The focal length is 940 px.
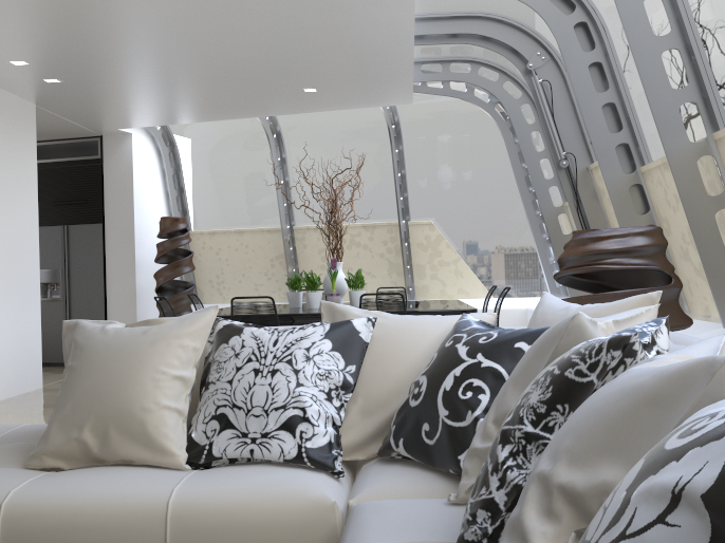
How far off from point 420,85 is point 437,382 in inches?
312

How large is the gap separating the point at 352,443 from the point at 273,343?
15.5 inches

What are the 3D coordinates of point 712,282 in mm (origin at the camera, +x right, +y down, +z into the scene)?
(1835, 58, 4940)

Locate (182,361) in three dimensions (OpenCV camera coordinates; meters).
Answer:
(-0.57, 0.28, 2.94)

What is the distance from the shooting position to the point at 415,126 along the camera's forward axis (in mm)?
11408

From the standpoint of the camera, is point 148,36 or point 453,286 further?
point 453,286

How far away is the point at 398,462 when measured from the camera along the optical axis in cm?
278

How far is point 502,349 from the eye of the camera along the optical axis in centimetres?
261

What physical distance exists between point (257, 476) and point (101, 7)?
4.59m

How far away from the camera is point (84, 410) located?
9.41 feet

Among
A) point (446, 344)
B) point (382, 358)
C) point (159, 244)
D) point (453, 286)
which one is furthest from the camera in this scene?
point (453, 286)

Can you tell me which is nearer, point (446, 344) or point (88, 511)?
point (88, 511)

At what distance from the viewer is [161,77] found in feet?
27.8

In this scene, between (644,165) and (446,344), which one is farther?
(644,165)

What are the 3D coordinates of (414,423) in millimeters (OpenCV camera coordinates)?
(149, 434, 2682)

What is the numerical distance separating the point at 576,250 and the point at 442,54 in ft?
18.3

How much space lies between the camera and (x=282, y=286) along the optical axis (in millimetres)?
12492

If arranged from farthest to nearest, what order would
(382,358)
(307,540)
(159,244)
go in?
(159,244) > (382,358) > (307,540)

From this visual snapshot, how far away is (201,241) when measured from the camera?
1262 centimetres

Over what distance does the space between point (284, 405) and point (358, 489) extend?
1.21 ft

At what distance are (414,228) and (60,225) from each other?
177 inches

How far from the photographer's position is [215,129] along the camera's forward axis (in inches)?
475

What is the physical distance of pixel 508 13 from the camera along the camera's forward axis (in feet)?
25.5
